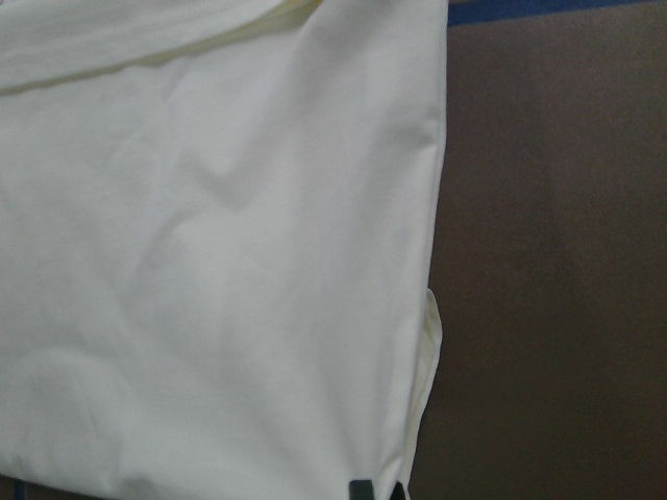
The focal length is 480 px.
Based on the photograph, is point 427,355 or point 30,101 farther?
point 30,101

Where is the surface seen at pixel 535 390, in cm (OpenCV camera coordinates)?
(7.9, 5.6, 19.1)

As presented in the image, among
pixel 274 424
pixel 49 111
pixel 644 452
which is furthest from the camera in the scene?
pixel 49 111

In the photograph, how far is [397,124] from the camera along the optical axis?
21.0cm

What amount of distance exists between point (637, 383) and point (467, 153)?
11.0cm

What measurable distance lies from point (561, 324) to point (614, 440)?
0.046 metres

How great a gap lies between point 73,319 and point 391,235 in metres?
0.181

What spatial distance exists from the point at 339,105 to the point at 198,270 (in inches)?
4.06

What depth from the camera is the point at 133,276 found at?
0.249m

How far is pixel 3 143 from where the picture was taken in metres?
0.286

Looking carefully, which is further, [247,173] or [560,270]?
[247,173]

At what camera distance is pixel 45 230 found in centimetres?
27.4

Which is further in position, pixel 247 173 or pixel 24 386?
pixel 24 386

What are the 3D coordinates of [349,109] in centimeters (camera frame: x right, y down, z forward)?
(0.7, -6.3, 22.0)

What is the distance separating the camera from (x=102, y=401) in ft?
0.810

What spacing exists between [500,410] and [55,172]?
0.263 metres

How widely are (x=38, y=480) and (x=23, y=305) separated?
3.75 inches

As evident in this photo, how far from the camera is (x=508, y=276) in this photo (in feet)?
0.643

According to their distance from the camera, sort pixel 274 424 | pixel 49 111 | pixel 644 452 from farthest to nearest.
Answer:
pixel 49 111
pixel 274 424
pixel 644 452

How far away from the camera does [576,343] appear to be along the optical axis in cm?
18.7

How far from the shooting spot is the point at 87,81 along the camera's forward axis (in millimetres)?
271

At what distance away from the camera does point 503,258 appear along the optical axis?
0.645 feet

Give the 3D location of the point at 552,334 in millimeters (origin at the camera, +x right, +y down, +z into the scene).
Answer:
(86, 34, 189)
